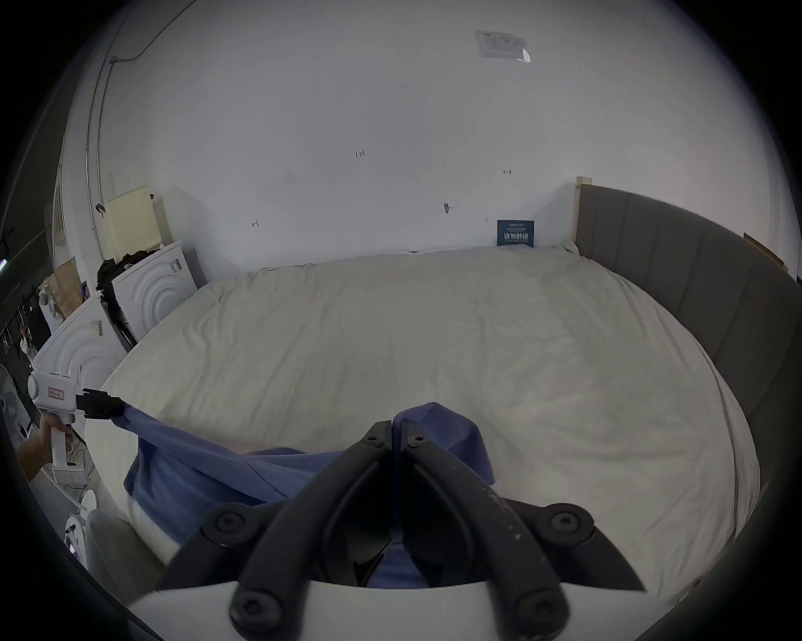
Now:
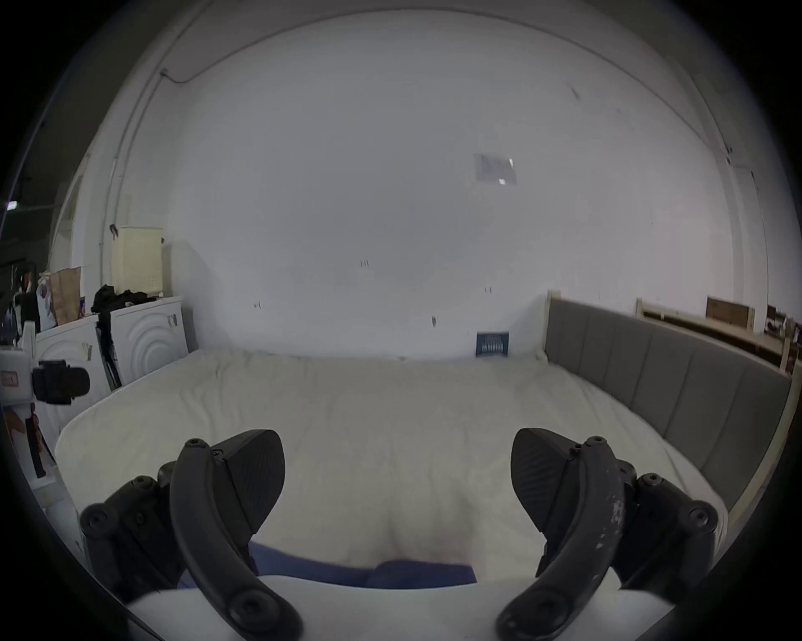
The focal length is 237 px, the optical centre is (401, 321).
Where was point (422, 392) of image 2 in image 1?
[432, 283]
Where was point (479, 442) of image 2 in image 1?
[498, 339]
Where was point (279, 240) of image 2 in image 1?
[265, 151]
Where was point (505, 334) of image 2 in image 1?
[530, 223]
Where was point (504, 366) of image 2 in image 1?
[530, 255]
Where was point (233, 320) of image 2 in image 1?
[234, 246]
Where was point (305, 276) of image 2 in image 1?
[298, 181]
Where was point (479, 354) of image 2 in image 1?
[501, 244]
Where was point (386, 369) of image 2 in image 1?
[394, 264]
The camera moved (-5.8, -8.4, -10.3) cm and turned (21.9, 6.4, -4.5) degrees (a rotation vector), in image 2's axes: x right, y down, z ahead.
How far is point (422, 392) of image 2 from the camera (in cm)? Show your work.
In image 1: (432, 283)
Lens distortion: small
Without the rotation = (432, 283) rotated by (-21.9, -6.4, 4.5) degrees = (405, 376)
Disparity in x = 405 - 422 = -17 px
Pixels from centre = 405 - 401 = 4 px
Depth = (focal length * move right - pixels from centre * move ahead) / disparity = (237 * (-5.8) - 4 * (-10.3)) / (-17) = (-1374.6 - (-41.2)) / (-17) = -1333.4 / (-17) = 78.4 cm
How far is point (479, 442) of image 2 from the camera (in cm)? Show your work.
In image 1: (498, 339)
Lens distortion: too large to triangulate
Estimated depth: about 50.8 cm
